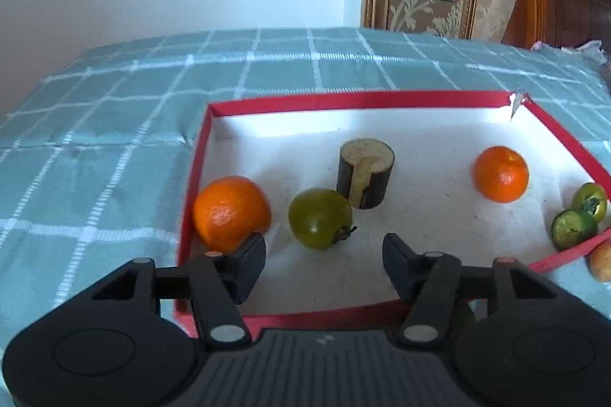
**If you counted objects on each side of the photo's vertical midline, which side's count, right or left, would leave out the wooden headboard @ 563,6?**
Left

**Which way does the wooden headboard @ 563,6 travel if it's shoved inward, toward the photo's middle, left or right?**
Left

